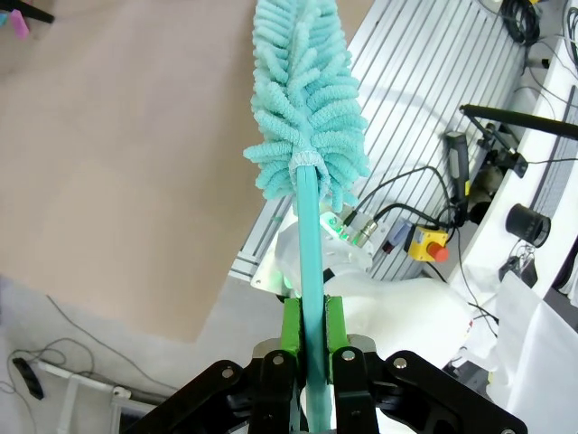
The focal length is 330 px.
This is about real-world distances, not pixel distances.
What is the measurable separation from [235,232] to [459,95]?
58.6 cm

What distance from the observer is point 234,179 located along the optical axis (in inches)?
17.65

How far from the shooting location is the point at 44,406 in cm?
150.7

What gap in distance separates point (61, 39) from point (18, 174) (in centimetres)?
19.9

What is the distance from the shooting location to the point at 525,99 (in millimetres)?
676

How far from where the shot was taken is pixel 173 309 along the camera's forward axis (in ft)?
1.64

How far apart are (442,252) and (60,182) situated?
733 millimetres

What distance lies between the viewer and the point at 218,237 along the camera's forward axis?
474 millimetres

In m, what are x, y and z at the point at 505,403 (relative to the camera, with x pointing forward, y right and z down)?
(0.708, 0.623, 0.528)

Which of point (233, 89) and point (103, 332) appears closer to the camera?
point (233, 89)

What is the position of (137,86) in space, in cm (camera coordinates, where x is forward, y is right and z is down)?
(36.4, -19.8, -17.5)

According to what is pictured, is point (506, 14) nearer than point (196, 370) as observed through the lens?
Yes

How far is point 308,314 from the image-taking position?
0.13 m

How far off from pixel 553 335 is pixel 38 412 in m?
2.77

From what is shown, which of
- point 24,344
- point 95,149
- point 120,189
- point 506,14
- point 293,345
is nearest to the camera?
point 293,345

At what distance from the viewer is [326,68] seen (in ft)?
0.62

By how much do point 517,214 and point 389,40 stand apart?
50.4 cm

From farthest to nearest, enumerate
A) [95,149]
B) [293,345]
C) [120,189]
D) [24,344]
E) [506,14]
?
[24,344] → [506,14] → [120,189] → [95,149] → [293,345]

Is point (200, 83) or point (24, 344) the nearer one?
point (200, 83)

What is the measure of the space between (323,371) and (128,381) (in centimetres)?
194.4

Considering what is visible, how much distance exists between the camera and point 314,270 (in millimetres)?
136

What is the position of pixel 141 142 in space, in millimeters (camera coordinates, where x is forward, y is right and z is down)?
(393, -199, -106)

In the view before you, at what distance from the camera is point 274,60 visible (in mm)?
191
